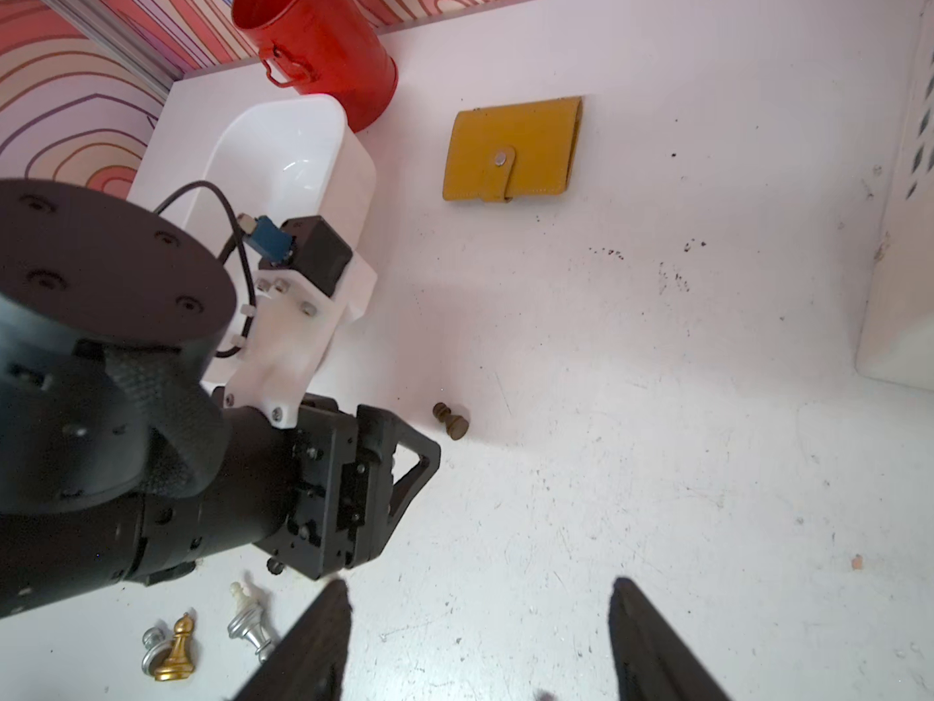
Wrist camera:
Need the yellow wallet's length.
about 0.108 m

